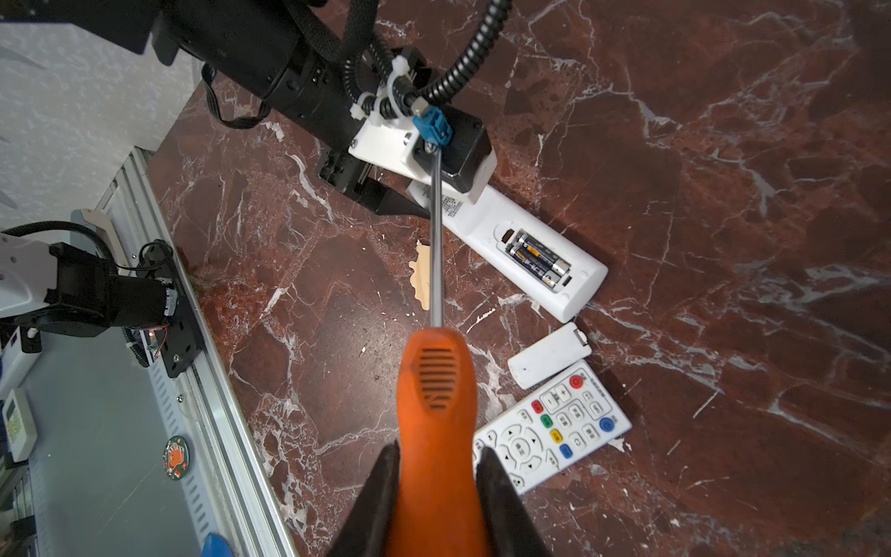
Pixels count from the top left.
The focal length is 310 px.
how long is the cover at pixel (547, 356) 0.06m
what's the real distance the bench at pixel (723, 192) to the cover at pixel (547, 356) 0.16m
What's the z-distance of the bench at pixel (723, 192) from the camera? 0.22m
